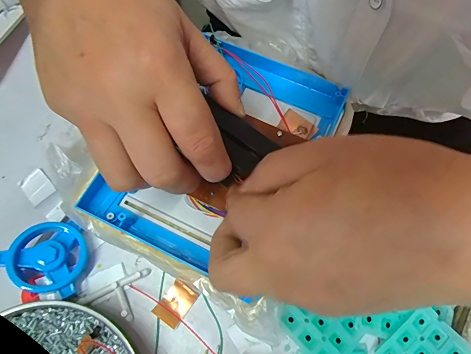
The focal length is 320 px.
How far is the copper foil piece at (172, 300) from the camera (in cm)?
22.8
